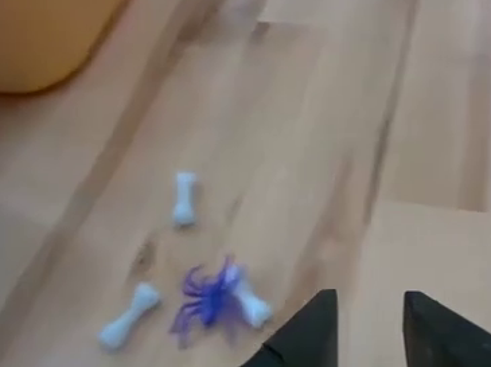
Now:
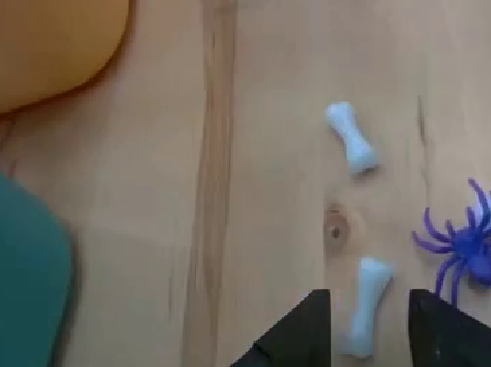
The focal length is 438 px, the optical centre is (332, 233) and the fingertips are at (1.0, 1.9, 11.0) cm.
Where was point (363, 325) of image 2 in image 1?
[121, 327]
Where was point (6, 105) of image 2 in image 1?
out of view
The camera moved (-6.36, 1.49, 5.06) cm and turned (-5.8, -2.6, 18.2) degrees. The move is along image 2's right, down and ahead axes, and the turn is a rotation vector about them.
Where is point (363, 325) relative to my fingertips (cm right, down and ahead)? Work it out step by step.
Same point in image 1: (121, 327)
Lens distortion: small
With the camera's turn undone = (121, 327) rotated by (5.8, 2.6, -18.2) degrees = (180, 336)
Shift in x = 180 - 363 = -183 px
Pixels from centre = 180 - 332 = -152 px
Depth = (focal length × move right - pixels from centre × move ahead) / shift = (438 × (-6.36) - (-152) × 5.06) / (-183) = (-2785.68 - (-769.12)) / (-183) = -2016.56 / (-183) = 11.0 cm
Right of the camera = (x - centre x) × depth / focal length = (363 - 332) × 11.0 / 438 = 0.8 cm
Down from the camera = (y - centre y) × depth / focal length = (325 - 233) × 11.0 / 438 = 2.3 cm
Offset = (right, down, depth) - fingertips = (0.8, 2.3, 11.0) - (1.0, 1.9, 11.0) = (-0.2, 0.4, 0.0) cm
Between the fingers? yes
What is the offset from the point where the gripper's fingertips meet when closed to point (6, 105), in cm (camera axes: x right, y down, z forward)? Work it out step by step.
Same point in image 1: out of view, so can't triangulate
Depth ≈ 17.5 cm
Right of the camera ≈ -13.2 cm
Down from the camera ≈ -5.2 cm
Offset = (right, down, depth) - fingertips = (-13.2, -5.2, 17.5) - (1.0, 1.9, 11.0) = (-14.2, -7.1, 6.5) cm
Between the fingers? no
